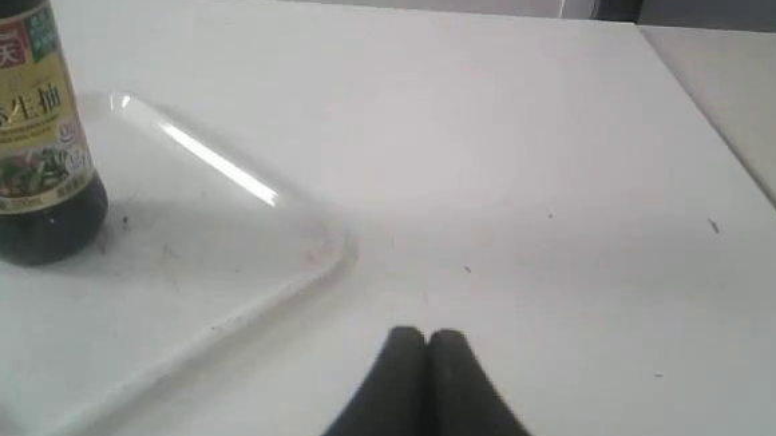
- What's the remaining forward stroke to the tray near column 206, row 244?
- About 24.2 cm, forward only.
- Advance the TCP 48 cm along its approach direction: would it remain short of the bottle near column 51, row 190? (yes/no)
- no
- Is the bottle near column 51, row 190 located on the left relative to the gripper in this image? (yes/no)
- yes
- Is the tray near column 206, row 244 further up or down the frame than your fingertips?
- In the frame, the tray near column 206, row 244 appears further up.
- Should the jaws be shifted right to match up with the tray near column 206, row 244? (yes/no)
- no
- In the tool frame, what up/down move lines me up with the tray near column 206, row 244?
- In the tool frame, the vertical correction needed to align with the tray near column 206, row 244 is 8.0 cm down.
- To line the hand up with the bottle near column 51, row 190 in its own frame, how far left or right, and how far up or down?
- You'd move 18.0 cm to the left and 3.6 cm down.
